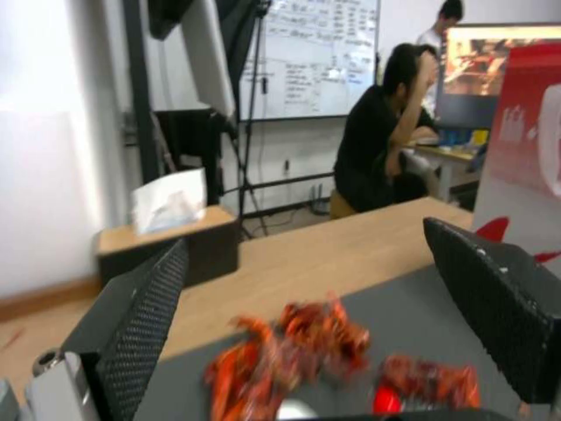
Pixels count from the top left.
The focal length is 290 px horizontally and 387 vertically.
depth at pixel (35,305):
0.44 meters
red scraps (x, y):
(293,350)
